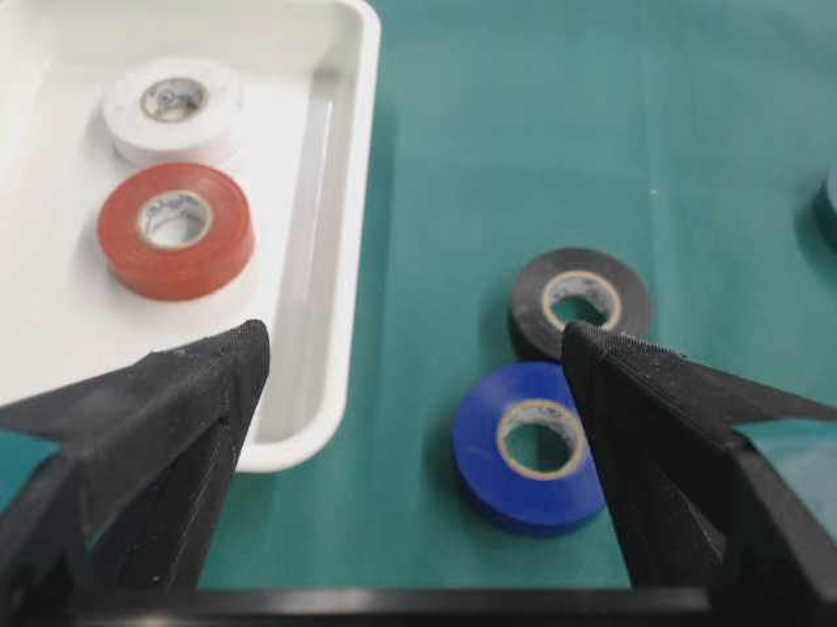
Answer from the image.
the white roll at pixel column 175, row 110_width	7.5 cm.
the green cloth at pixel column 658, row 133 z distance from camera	48.4 cm.
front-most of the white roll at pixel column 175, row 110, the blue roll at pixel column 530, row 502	The blue roll.
